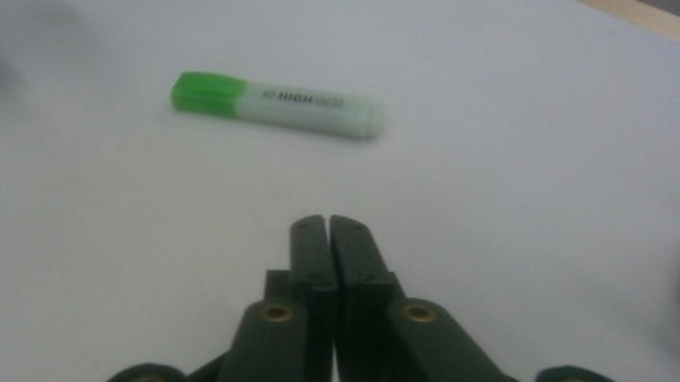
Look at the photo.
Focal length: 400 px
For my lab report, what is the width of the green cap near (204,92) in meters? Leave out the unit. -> 0.02
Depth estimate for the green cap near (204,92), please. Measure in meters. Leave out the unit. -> 0.23
